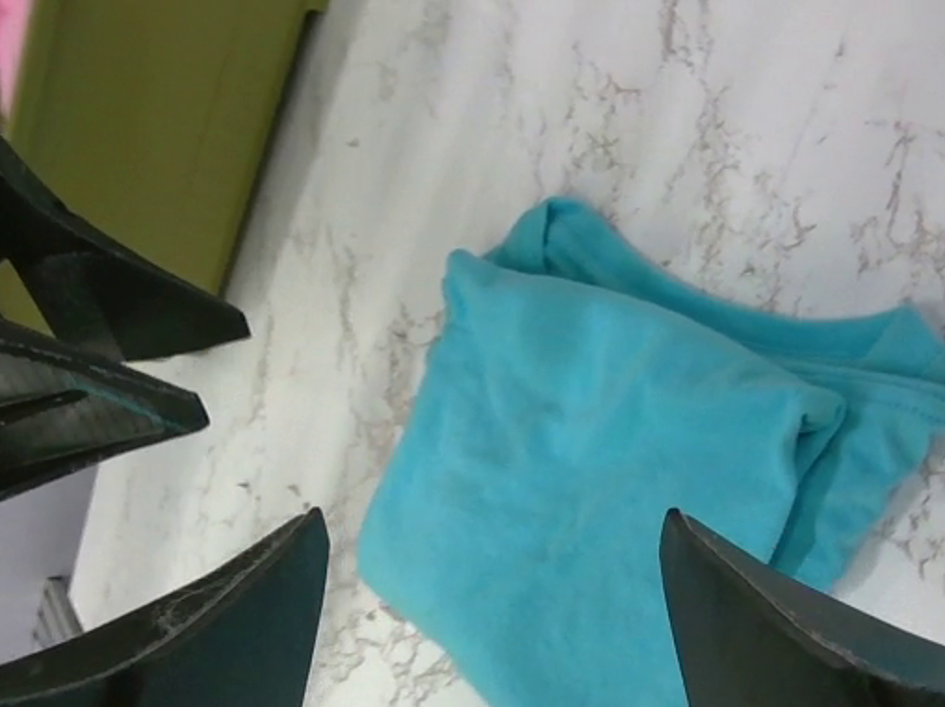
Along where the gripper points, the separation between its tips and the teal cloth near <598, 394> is 0.113 m.
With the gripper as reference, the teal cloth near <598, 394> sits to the right.
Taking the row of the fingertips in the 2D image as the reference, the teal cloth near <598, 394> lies above it.
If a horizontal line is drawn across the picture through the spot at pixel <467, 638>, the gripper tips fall above it.
